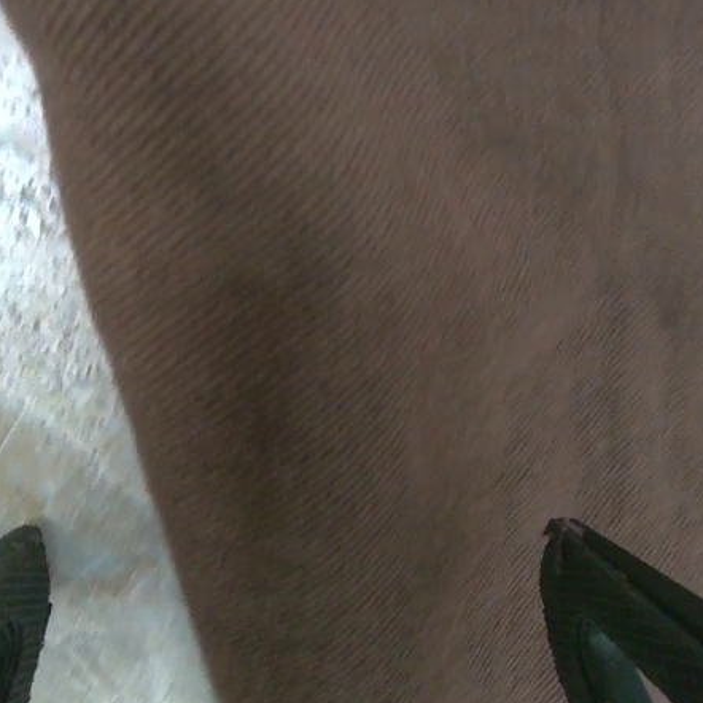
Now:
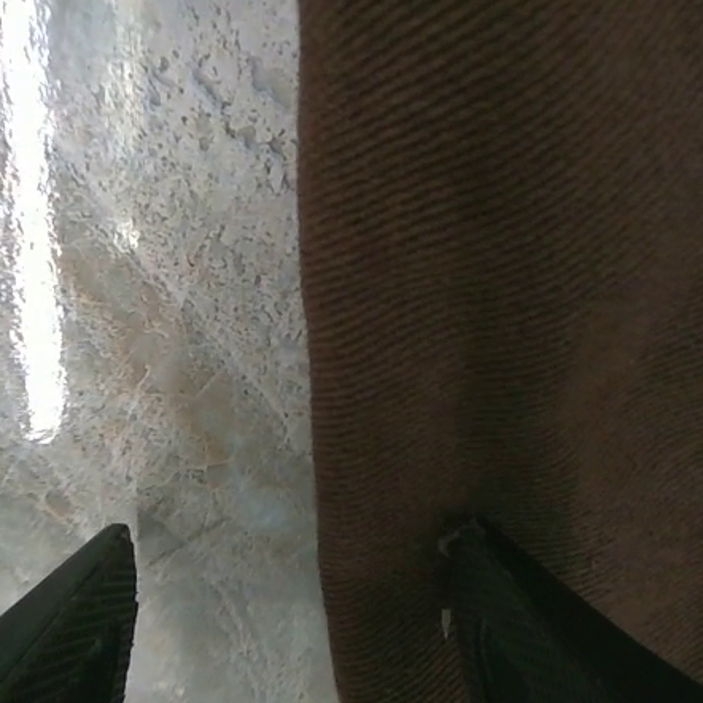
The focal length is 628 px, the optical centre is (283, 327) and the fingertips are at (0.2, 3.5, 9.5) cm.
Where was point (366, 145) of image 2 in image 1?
[112, 166]
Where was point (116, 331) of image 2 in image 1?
out of view
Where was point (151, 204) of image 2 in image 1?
out of view
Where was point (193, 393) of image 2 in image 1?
out of view
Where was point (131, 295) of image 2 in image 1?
out of view
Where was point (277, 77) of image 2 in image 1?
[15, 131]
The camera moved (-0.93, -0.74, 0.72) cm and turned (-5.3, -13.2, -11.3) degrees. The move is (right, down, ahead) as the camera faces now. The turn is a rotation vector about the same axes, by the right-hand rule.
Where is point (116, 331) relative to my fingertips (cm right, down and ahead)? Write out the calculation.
Same point in image 1: out of view, so can't triangulate
Estimated depth ≈ 9.3 cm
Right of the camera = (x − centre x) × depth ÷ focal length = (116 − 283) × 9.3 ÷ 628 = -2.5 cm
Down from the camera = (y − centre y) × depth ÷ focal length = (331 − 327) × 9.3 ÷ 628 = 0.1 cm
From the fingertips = (right, down, depth) − fingertips = (-2.5, 0.1, 9.3) − (0.2, 3.5, 9.5) = (-2.7, -3.4, -0.2) cm
Is that point where the fingertips would close? no
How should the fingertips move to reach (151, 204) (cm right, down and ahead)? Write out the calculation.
Same point in image 1: out of view, so can't triangulate
Estimated depth ≈ 8.7 cm
Right of the camera = (x − centre x) × depth ÷ focal length = (151 − 283) × 8.7 ÷ 628 = -1.8 cm
Down from the camera = (y − centre y) × depth ÷ focal length = (204 − 327) × 8.7 ÷ 628 = -1.7 cm
From the fingertips = (right, down, depth) − fingertips = (-1.8, -1.7, 8.7) − (0.2, 3.5, 9.5) = (-2.0, -5.2, -0.8) cm
Is that point where the fingertips would close? no
